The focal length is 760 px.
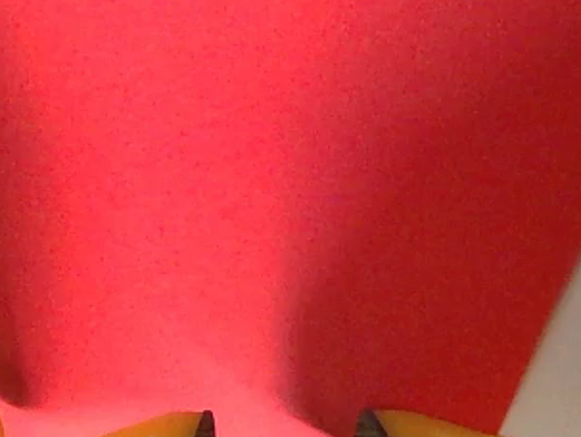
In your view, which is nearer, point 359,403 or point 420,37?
point 420,37

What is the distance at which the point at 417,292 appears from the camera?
0.08 meters

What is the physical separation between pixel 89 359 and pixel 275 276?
52 millimetres

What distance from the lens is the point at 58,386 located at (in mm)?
138

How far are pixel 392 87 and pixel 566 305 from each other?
2.6cm

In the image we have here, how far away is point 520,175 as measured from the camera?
0.227 feet

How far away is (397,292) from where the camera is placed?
83 millimetres

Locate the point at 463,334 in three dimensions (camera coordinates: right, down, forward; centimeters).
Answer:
(1.8, 1.2, 8.0)

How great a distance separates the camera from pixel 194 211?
0.324 feet

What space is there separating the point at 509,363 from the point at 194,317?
4.6 cm

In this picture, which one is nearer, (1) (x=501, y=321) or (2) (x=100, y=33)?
(1) (x=501, y=321)

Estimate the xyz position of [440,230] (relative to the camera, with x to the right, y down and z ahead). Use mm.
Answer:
(15, 1, 77)

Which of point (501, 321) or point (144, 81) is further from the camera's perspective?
point (144, 81)

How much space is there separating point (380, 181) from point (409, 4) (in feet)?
0.06

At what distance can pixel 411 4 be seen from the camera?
69 mm

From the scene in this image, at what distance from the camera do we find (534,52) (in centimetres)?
6.4

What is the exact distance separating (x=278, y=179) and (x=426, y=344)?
2.5 cm

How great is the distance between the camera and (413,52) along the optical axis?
0.07 metres

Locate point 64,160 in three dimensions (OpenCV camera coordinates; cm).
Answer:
(-3.5, -0.9, 11.5)

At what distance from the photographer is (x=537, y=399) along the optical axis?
7.7cm
